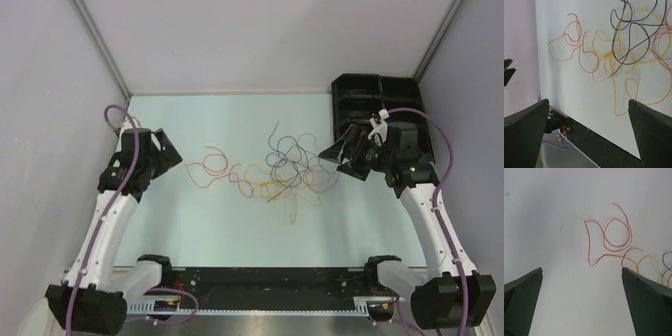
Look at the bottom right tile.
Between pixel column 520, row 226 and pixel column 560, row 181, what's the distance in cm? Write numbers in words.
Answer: Fourteen centimetres.
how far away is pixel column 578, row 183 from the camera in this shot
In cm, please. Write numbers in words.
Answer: Thirty-four centimetres.
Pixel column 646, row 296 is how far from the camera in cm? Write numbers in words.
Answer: Nine centimetres.
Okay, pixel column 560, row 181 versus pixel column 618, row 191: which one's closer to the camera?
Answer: Pixel column 560, row 181.
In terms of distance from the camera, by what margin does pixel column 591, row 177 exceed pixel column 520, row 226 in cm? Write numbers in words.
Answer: Five centimetres.
